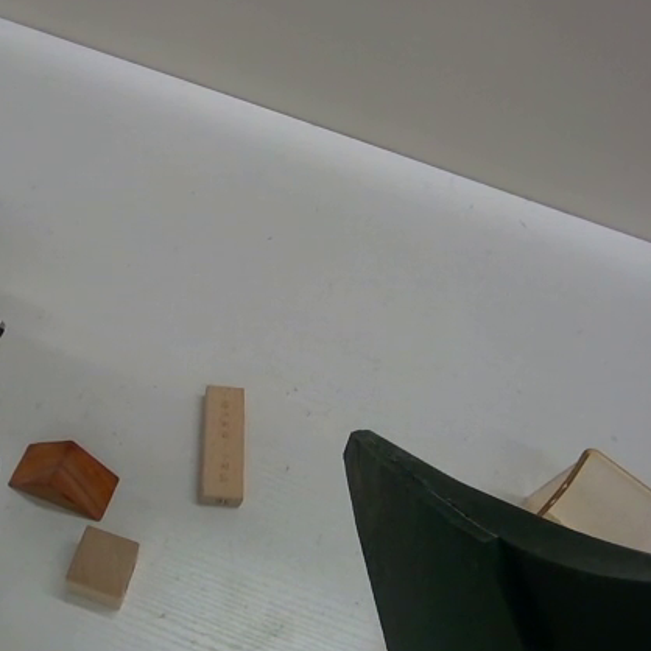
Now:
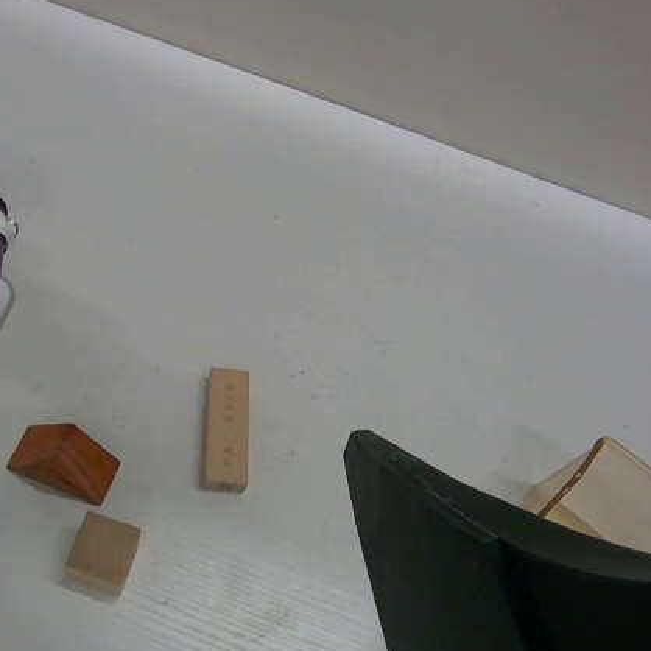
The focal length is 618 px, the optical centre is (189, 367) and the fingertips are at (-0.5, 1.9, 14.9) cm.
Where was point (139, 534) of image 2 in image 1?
[138, 549]
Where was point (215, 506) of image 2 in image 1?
[212, 521]
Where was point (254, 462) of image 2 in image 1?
[249, 477]
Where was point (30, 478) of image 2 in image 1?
[31, 495]
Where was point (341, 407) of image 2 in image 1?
[335, 422]
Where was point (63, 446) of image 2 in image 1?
[63, 462]
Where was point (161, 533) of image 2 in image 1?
[159, 547]
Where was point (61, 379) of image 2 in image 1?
[61, 398]
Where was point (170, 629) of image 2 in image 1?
[168, 642]
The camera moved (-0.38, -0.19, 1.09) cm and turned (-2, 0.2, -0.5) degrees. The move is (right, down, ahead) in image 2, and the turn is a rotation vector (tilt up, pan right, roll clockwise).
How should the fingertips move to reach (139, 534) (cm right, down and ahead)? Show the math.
Same point in image 1: (138, 549)
Lens distortion: small
Corrected for the turn = (138, 549) rotated by (2, -0.2, 0.5) degrees = (135, 525)
Shift in y = 525 - 534 = -9 px, too small to triangulate
Depth by eye ≈ 31.2 cm
Right of the camera = (x - centre x) * depth / focal length = (139 - 189) * 31.2 / 618 = -2.5 cm
Down from the camera = (y - centre y) * depth / focal length = (534 - 367) * 31.2 / 618 = 8.4 cm
Offset = (right, down, depth) - fingertips = (-2.5, 8.4, 31.2) - (-0.5, 1.9, 14.9) = (-2.0, 6.5, 16.3) cm
Between the fingers? no
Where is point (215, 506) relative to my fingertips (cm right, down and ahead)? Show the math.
Same point in image 1: (212, 521)
Lens distortion: small
Corrected for the turn = (212, 521) rotated by (2, -0.2, 0.5) degrees = (208, 498)
Shift in y = 498 - 506 = -8 px, too small to triangulate
Depth by eye ≈ 35.4 cm
Right of the camera = (x - centre x) * depth / focal length = (215 - 189) * 35.4 / 618 = 1.5 cm
Down from the camera = (y - centre y) * depth / focal length = (506 - 367) * 35.4 / 618 = 8.0 cm
Offset = (right, down, depth) - fingertips = (1.5, 8.0, 35.4) - (-0.5, 1.9, 14.9) = (2.0, 6.1, 20.5) cm
Between the fingers? no
